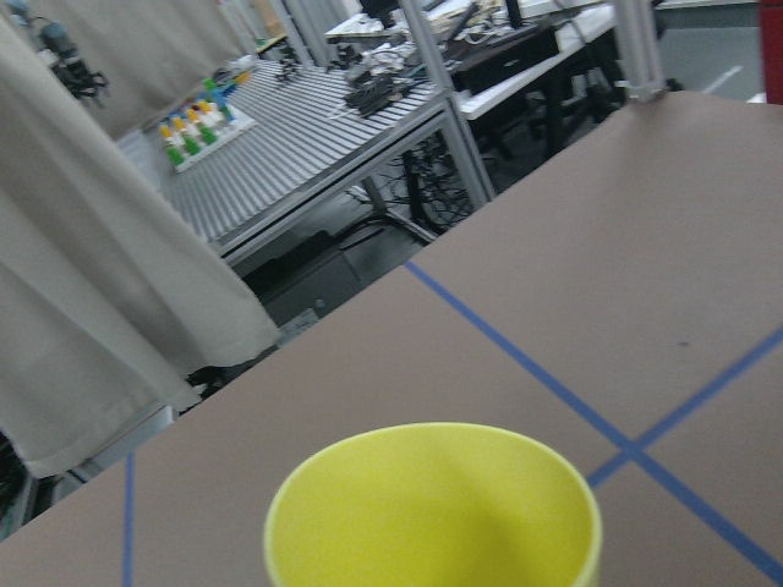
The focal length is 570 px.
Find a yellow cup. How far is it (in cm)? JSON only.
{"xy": [438, 486], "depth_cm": 16.1}
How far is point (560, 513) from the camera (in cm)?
13.8
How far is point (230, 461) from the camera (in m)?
0.540
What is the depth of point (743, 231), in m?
0.474
